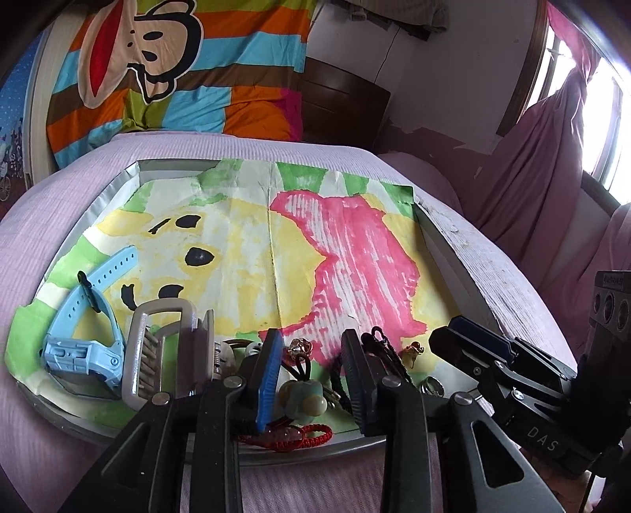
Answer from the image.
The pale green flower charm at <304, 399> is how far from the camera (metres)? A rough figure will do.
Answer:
~0.10 meters.
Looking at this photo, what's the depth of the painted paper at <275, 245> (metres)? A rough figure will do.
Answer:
~0.21 meters.
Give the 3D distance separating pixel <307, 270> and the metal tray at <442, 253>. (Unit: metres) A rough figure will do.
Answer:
~0.16 meters.
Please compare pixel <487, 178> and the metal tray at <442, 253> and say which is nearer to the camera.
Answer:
The metal tray at <442, 253>.
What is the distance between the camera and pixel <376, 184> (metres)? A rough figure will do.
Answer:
~0.28 meters.
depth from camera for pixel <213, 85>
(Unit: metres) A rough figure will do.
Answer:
~0.78 meters.
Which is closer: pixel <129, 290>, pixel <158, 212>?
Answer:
Pixel <129, 290>.
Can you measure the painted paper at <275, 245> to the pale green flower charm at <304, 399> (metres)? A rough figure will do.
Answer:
~0.13 meters.
